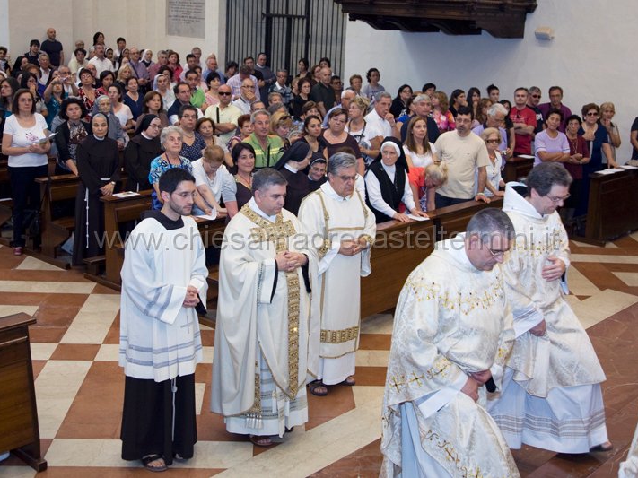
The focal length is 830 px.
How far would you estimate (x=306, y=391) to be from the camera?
5767 millimetres

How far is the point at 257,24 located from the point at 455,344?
1606 centimetres

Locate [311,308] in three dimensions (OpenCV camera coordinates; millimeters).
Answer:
(-47, 464, 5520)

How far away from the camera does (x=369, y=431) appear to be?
214 inches

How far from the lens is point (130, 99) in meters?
11.3

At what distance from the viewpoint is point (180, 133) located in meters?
7.34

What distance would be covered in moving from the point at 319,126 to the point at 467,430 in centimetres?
462

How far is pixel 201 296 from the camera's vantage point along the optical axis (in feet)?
15.7

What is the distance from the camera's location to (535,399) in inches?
193

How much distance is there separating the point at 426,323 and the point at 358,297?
2.37 metres

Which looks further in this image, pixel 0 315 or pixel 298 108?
pixel 298 108

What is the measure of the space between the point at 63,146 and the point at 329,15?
10.2 m

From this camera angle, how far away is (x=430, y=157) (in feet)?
26.4

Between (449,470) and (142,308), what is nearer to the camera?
(449,470)

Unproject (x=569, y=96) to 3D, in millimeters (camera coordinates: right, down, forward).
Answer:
(4068, -2318, 13494)

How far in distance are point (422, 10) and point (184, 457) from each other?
10011mm

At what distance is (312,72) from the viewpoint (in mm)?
14869

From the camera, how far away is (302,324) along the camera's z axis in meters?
5.21

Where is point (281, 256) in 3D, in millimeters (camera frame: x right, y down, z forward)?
(-225, 102, 4987)

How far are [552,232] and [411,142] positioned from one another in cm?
330

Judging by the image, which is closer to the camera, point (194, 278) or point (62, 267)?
point (194, 278)

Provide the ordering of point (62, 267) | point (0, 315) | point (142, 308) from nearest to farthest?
point (142, 308) → point (0, 315) → point (62, 267)

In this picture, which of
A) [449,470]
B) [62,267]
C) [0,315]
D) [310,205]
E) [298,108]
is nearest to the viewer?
[449,470]
